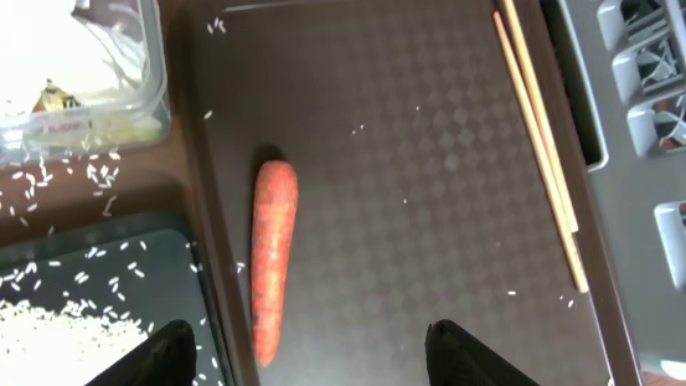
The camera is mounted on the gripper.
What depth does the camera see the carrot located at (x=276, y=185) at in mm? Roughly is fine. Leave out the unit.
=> 261
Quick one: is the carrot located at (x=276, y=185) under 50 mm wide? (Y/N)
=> Y
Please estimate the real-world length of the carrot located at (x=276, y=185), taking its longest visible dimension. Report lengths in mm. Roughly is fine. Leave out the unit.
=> 135
